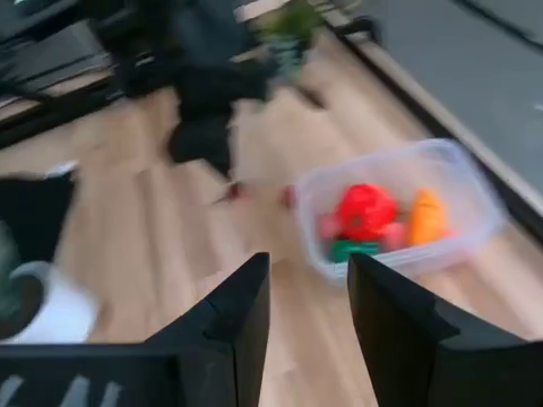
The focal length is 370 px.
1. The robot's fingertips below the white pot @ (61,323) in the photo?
No.
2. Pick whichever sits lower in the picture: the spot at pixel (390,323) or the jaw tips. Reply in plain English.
In the picture, the spot at pixel (390,323) appears lower than the jaw tips.
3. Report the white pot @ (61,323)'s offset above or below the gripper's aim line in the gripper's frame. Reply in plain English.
It's 8.0 inches down in the gripper's frame.
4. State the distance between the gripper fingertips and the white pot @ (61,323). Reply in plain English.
Approximately 15.3 inches.
